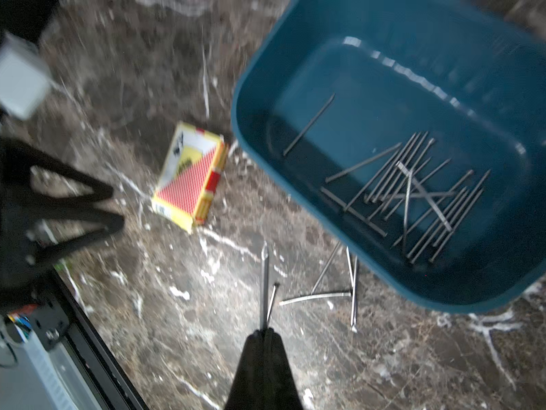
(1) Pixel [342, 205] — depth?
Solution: Measured from the camera, pixel [342, 205] is 23.1 centimetres away.
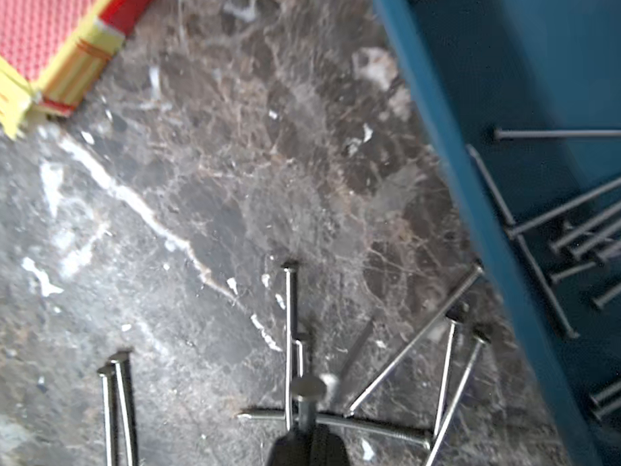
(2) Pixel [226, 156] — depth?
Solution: Measured from the camera, pixel [226, 156] is 16.8 centimetres away.
